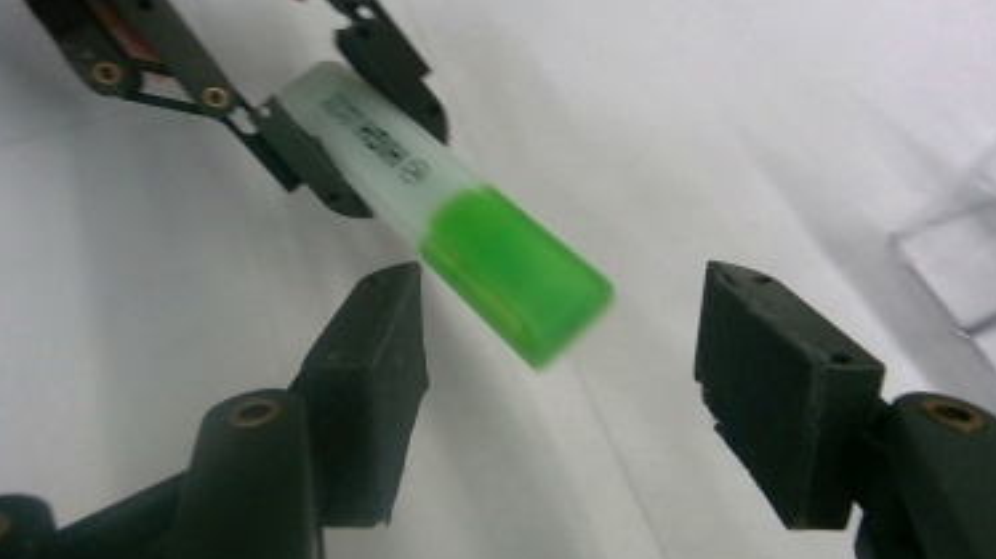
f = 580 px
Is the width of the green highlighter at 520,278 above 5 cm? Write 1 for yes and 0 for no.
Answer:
0
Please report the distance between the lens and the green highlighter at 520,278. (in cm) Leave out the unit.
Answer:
12.3
